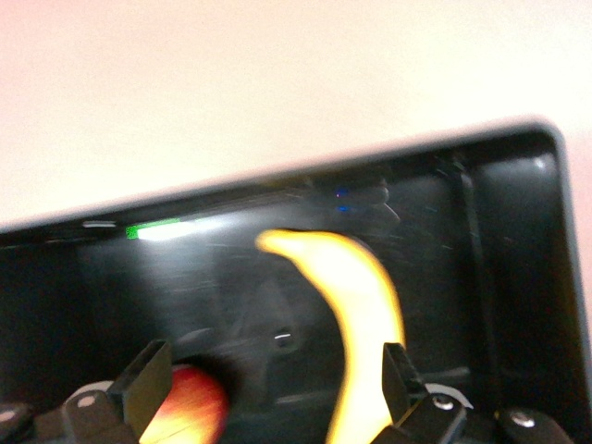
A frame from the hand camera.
1. Sideways distance, fingertips to the banana at column 361, row 305? Roughly is fine.
right: 5 centimeters
2. To point the jaws dead-on at the box at column 517, row 277, how much should they move horizontally and vertically in the tool frame? Roughly is fine.
right: 14 centimeters, up: 3 centimeters
3. Lining up with the apple at column 191, row 407 — what's the left/right and up/down move for the gripper? Roughly is fine.
left: 6 centimeters, down: 7 centimeters
4. What's the approach-axis offset to the box at column 517, row 277 from the fingertips? Roughly is fine.
about 6 centimeters
5. How far forward until the jaws are level with the banana at column 361, row 305? Roughly is fine.
about 7 centimeters
